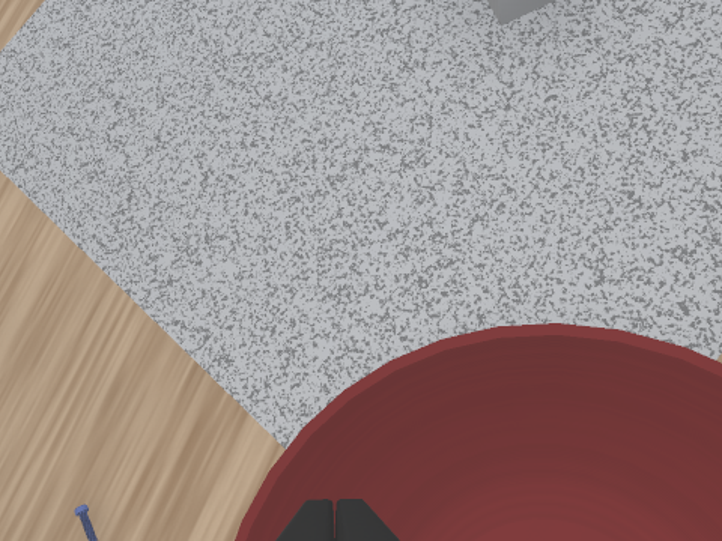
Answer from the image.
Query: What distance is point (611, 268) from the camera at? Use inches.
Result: About 8.5 in from the camera.
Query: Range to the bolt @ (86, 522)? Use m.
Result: Somewhere near 0.233 m.
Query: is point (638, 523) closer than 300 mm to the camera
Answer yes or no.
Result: Yes
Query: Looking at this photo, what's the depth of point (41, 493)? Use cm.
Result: Depth: 24.4 cm.
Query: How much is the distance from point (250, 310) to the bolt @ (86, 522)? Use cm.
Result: About 9.4 cm, straight-line.
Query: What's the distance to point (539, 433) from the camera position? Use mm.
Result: 191 mm or so.
